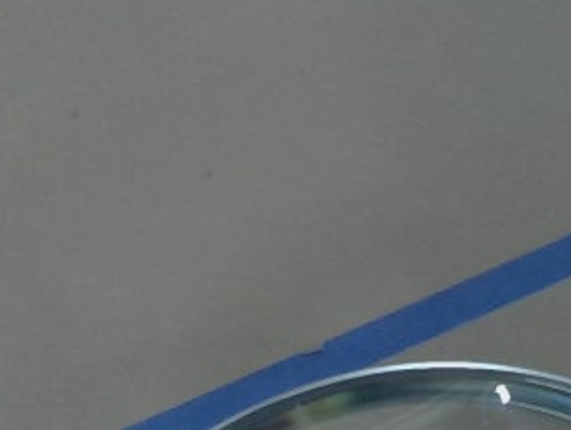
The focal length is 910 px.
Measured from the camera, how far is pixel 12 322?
236 mm

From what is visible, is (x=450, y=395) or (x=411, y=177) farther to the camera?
(x=411, y=177)

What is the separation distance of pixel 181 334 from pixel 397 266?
0.187ft

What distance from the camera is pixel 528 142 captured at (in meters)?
0.235

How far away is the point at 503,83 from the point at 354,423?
0.317 ft

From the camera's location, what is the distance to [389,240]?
0.233 meters

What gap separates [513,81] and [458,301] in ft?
0.197

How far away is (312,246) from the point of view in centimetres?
23.4

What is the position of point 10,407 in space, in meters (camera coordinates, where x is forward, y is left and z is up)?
(0.233, 0.067, -0.048)

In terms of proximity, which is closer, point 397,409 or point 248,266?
point 397,409

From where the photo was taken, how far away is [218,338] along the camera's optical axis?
0.232 meters

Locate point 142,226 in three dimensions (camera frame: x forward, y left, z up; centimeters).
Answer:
(23.8, 3.6, -0.3)

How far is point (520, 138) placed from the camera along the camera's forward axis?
0.771ft

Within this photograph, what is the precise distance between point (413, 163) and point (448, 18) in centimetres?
4.0

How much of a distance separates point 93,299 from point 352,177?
0.236ft

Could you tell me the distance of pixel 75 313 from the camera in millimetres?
235

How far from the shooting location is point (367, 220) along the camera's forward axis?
234 millimetres

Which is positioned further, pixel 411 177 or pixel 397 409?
pixel 411 177

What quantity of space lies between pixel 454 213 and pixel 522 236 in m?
0.019

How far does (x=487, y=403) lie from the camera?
0.209 metres

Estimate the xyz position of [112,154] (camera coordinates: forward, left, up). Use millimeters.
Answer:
(242, 43, 15)
